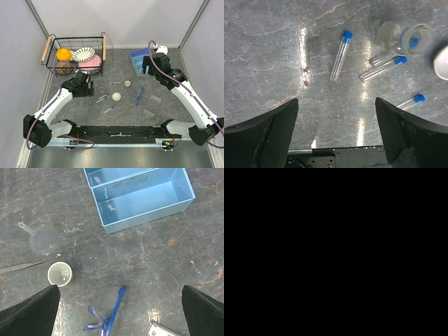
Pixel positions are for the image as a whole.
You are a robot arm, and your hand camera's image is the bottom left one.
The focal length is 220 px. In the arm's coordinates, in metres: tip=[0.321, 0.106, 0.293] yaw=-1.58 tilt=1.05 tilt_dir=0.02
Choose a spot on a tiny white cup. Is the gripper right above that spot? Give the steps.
Tiny white cup: pixel (59, 273)
Where the gripper would land: (128, 296)
Error right in the picture ≈ -0.129 m
Error up in the picture ≈ 0.043 m
Picture right, in the arm's axes = (cos(yaw), sin(yaw)) = (cos(-1.58), sin(-1.58)) = (-0.009, -1.000)
Picture up, in the arm's axes = (-sin(yaw), cos(yaw)) = (1.000, -0.009)
Move = error right × picture right + error up × picture up = -0.129 × (-0.009, -1.000) + 0.043 × (1.000, -0.009) = (0.044, 0.129) m
Goal = tip + move = (0.321, 0.106) + (0.044, 0.129) = (0.365, 0.235) m
Distance to move = √(0.044² + 0.129²) = 0.136 m
Lined up (within 0.02 m)? 0.136 ≥ 0.02, so no
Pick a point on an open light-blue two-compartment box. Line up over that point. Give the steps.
Open light-blue two-compartment box: pixel (135, 178)
Where the gripper would land: (128, 296)
Error right in the picture ≈ 0.017 m
Error up in the picture ≈ 0.211 m
Picture right, in the arm's axes = (cos(yaw), sin(yaw)) = (cos(-1.58), sin(-1.58)) = (-0.009, -1.000)
Picture up, in the arm's axes = (-sin(yaw), cos(yaw)) = (1.000, -0.009)
Move = error right × picture right + error up × picture up = 0.017 × (-0.009, -1.000) + 0.211 × (1.000, -0.009) = (0.211, -0.019) m
Goal = tip + move = (0.321, 0.106) + (0.211, -0.019) = (0.532, 0.087) m
Distance to move = √(0.211² + (-0.019)²) = 0.212 m
Lined up to begin with (within 0.02 m)? 0.212 ≥ 0.02, so no
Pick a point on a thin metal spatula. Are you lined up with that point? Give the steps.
Thin metal spatula: pixel (18, 268)
Where the gripper would land: (128, 296)
Error right in the picture ≈ -0.223 m
Error up in the picture ≈ 0.058 m
Picture right, in the arm's axes = (cos(yaw), sin(yaw)) = (cos(-1.58), sin(-1.58)) = (-0.009, -1.000)
Picture up, in the arm's axes = (-sin(yaw), cos(yaw)) = (1.000, -0.009)
Move = error right × picture right + error up × picture up = -0.223 × (-0.009, -1.000) + 0.058 × (1.000, -0.009) = (0.060, 0.222) m
Goal = tip + move = (0.321, 0.106) + (0.060, 0.222) = (0.381, 0.328) m
Distance to move = √(0.060² + 0.222²) = 0.230 m
Lined up (within 0.02 m)? 0.230 ≥ 0.02, so no
